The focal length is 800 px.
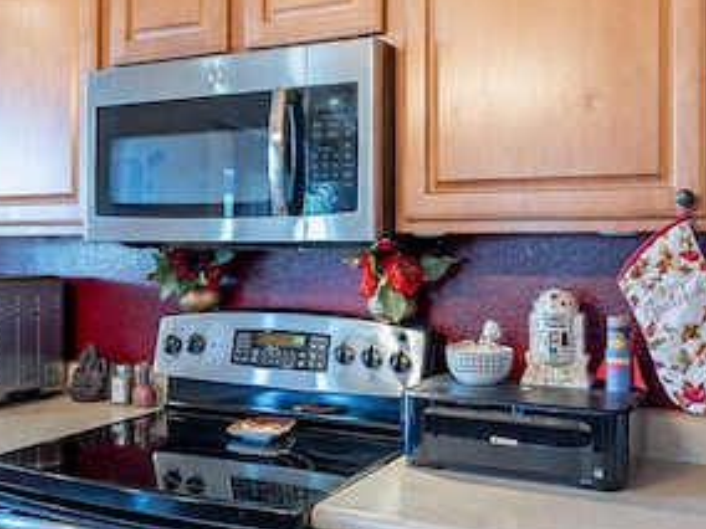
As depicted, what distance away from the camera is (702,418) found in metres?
1.67

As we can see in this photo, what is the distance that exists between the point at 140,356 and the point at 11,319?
14.6 inches

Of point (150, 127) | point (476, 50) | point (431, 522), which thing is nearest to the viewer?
point (431, 522)

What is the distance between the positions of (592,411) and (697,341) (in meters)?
0.25

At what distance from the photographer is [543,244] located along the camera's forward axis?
5.99 ft

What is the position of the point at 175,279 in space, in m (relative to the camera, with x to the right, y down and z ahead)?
(-0.48, 0.04, 2.18)

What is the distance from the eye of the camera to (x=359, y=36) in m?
1.66

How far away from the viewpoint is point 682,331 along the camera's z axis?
1481mm

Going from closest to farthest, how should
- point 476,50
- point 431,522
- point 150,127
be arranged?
point 431,522 < point 476,50 < point 150,127

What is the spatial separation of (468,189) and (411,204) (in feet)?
0.41

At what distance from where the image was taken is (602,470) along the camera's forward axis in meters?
1.43

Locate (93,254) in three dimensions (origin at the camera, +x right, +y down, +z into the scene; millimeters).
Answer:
(-791, -33, 2439)

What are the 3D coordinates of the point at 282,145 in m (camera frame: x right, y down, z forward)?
(-0.15, -0.25, 1.65)

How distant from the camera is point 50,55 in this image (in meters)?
2.05

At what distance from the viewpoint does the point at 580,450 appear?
4.74 feet

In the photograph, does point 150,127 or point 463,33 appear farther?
point 150,127

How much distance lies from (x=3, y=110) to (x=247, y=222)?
873 mm

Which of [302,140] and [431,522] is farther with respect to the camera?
[302,140]

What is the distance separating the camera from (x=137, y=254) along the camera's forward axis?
2.36m

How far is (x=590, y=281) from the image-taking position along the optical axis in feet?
5.83

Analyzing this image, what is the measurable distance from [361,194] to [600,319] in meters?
0.62

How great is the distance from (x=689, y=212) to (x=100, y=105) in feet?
4.38

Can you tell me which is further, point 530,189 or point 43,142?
point 43,142
